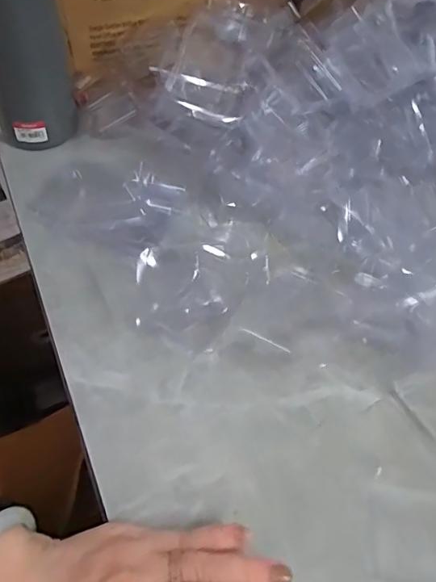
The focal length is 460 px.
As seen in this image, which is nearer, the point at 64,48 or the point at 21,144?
the point at 21,144

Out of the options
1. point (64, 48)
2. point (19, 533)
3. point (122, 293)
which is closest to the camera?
point (19, 533)

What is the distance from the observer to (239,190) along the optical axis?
46.4 centimetres

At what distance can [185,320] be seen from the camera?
401mm

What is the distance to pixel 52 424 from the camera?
533 millimetres

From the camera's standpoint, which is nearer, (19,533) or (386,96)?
(19,533)

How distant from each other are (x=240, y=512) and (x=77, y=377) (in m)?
0.147

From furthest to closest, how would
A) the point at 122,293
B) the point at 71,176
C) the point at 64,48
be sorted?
the point at 64,48
the point at 71,176
the point at 122,293

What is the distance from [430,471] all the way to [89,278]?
300 millimetres

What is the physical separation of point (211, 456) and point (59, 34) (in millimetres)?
502

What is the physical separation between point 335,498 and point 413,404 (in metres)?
0.095

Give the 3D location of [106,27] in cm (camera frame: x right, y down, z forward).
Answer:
(-13.0, -30.6, 48.7)

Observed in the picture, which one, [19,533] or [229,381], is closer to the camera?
[19,533]

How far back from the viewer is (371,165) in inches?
16.67

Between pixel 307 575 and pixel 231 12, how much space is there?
50.0 cm

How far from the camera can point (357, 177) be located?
42.8 centimetres

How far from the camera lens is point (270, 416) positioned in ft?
1.204

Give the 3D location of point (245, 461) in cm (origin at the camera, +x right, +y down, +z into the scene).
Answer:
(1.8, 11.0, 34.9)

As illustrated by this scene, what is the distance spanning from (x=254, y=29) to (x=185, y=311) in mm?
305

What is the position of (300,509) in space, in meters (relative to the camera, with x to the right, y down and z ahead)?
(0.053, 0.133, 0.334)

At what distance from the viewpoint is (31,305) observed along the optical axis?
1.002m

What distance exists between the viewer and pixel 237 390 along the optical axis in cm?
37.6

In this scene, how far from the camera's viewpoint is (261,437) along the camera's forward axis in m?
0.358
